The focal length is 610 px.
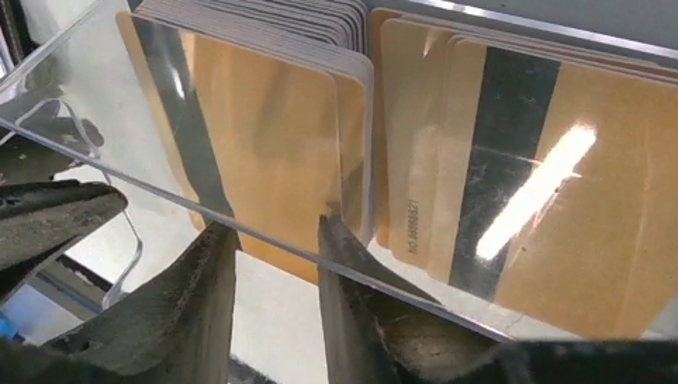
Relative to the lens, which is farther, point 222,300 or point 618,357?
point 222,300

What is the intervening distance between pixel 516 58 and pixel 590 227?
45 mm

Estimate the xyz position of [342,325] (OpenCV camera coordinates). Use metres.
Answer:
(0.000, 0.021, 0.096)

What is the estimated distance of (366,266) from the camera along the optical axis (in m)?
0.108

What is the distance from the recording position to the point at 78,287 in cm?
44.6

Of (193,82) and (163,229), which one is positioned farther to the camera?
(163,229)

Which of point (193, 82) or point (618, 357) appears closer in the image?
point (618, 357)

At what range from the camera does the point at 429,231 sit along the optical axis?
0.534 ft

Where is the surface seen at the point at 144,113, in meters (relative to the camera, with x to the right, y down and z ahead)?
(-0.045, -0.018, 0.136)

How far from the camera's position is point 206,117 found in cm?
13.6

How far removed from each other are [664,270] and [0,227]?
5.62 inches

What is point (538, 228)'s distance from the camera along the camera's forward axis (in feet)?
0.469

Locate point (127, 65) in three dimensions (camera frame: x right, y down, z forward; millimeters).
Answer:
(-48, -28, 131)

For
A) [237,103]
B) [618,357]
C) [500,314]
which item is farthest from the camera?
[500,314]

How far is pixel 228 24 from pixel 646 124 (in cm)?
8.0

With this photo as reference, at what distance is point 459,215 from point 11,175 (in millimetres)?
113

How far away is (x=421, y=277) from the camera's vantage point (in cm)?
18.3

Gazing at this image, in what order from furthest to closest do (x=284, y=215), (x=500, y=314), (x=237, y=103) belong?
(x=500, y=314)
(x=284, y=215)
(x=237, y=103)

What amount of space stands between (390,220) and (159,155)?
0.065 metres

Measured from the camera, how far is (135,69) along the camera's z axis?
0.432 ft

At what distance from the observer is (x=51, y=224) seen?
0.136 meters

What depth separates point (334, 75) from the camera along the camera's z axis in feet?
0.369

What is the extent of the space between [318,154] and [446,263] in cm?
6.1
